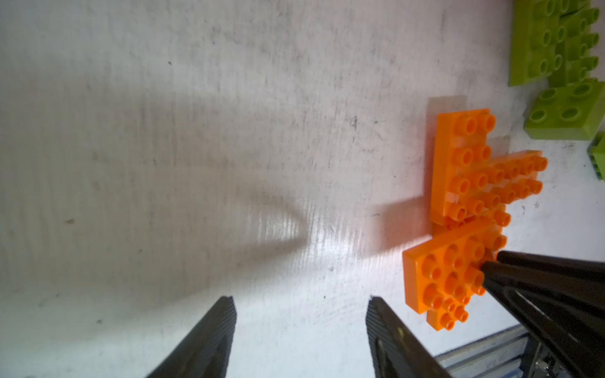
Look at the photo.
(1) Taking leftward in the camera view as positive, is the sideways position of the green brick at pixel (x=551, y=120) minus that of the gripper negative or positive?
Solution: negative
(2) Sliding the orange lego brick at pixel (x=444, y=277) toward the green brick at pixel (x=551, y=120)? Push it right or left, as the camera sees it?
Solution: right
(3) Tapping the orange lego brick at pixel (x=444, y=277) on its right edge sends it which way, away from the centre or toward the centre of the image?
Solution: toward the centre
